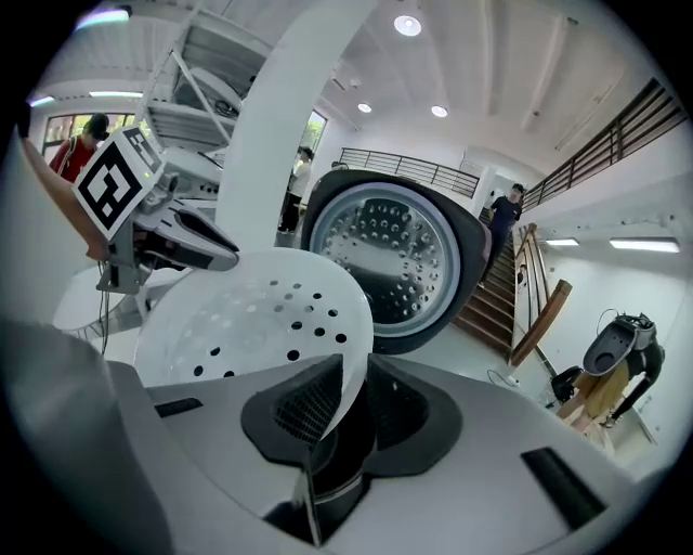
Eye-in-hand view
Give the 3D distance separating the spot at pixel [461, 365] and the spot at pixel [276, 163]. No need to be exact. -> 220 centimeters
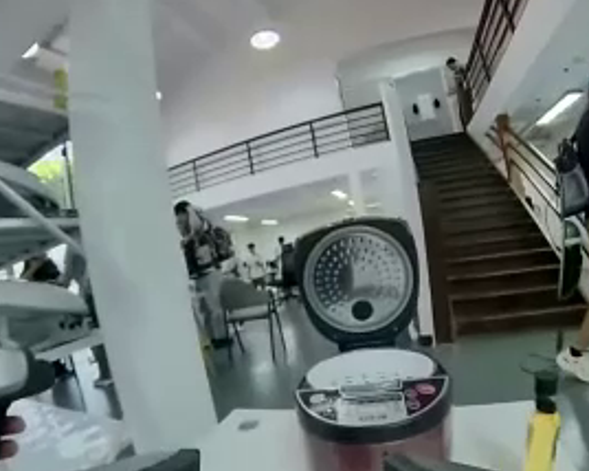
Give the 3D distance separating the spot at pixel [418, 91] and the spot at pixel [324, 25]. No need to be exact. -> 208 centimeters
